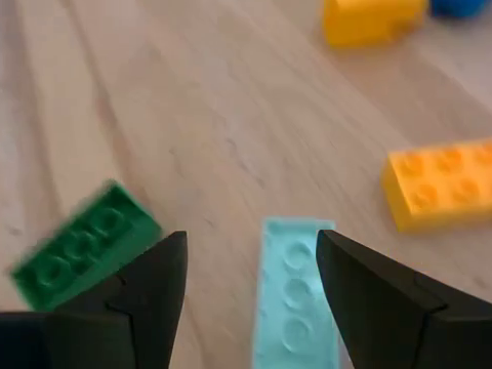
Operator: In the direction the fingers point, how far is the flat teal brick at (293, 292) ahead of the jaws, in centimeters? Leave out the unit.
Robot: 1.8
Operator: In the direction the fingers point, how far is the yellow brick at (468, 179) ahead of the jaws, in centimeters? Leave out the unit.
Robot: 3.7
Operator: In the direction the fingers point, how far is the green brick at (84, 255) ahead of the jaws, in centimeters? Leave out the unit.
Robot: 3.4
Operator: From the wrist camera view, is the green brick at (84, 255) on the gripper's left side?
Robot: yep
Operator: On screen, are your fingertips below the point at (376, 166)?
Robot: yep
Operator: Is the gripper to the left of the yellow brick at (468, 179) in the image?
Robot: yep
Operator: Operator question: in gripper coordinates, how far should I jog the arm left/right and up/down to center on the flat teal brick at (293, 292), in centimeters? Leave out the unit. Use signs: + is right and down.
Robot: 2.1, 3.4
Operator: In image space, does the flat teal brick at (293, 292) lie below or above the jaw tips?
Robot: below
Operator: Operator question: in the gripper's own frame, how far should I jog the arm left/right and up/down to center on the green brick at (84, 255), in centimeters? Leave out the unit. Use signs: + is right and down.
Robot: -7.2, 2.7
